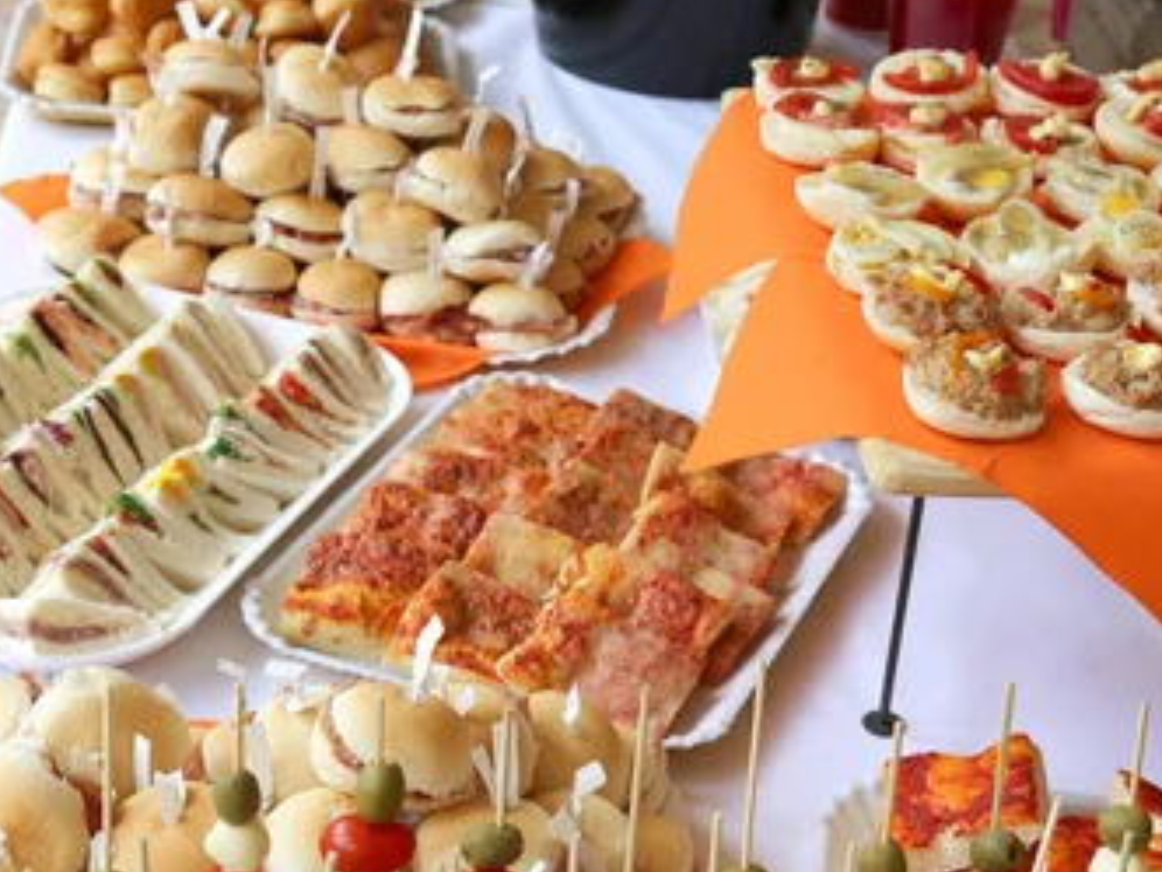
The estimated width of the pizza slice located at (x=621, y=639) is 0.09 m.
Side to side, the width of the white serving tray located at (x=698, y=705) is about 0.30 m.
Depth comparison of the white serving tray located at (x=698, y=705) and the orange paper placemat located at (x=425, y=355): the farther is the orange paper placemat.
